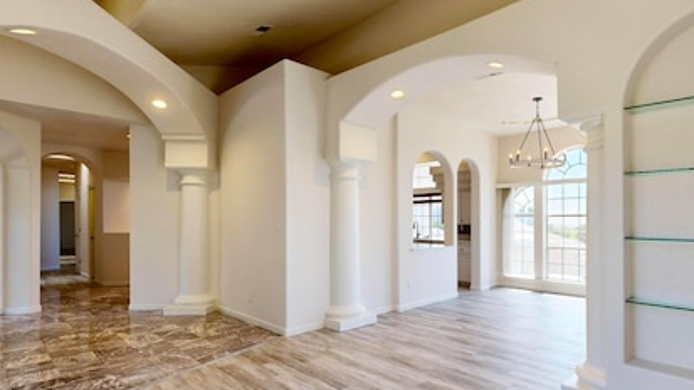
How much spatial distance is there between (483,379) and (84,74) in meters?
5.72

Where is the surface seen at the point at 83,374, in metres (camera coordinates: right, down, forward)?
(-2.14, 1.50, 3.60)

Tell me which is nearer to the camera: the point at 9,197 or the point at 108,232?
the point at 9,197

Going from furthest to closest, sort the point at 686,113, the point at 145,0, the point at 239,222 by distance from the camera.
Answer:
the point at 239,222 > the point at 145,0 > the point at 686,113

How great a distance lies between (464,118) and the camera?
21.8 ft

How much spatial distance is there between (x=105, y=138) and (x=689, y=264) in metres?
8.11

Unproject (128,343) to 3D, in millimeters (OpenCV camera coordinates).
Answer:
(-2197, 1549, 4426)

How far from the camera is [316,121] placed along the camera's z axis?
4851 millimetres

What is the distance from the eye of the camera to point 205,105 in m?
5.61

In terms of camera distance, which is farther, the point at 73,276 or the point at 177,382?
the point at 73,276

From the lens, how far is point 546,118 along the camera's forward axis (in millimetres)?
6326

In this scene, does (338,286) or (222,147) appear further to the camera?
(222,147)

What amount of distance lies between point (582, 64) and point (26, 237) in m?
6.95

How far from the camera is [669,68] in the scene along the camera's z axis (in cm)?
224

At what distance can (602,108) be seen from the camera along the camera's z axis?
241cm

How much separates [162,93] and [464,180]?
18.4 feet

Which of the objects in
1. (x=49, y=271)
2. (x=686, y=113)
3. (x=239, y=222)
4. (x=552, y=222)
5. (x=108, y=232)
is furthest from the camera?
(x=49, y=271)

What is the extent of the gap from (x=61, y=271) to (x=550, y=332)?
11.1 m

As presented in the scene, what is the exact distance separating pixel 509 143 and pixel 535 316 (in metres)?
3.70

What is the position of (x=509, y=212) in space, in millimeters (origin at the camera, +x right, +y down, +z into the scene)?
(3305, 359, 7686)

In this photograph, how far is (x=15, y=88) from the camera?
5071mm

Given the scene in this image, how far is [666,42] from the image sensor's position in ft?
7.36

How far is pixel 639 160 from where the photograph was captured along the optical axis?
92.8 inches
